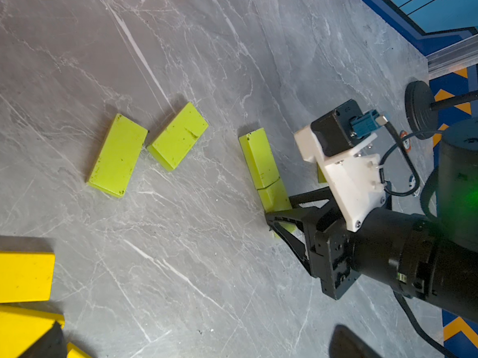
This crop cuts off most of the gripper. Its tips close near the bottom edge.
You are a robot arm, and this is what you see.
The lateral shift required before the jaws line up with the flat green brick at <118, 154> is 2.6 inches to the left.
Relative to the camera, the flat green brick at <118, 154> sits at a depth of 8.8 inches.
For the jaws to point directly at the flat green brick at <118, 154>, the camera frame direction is up.
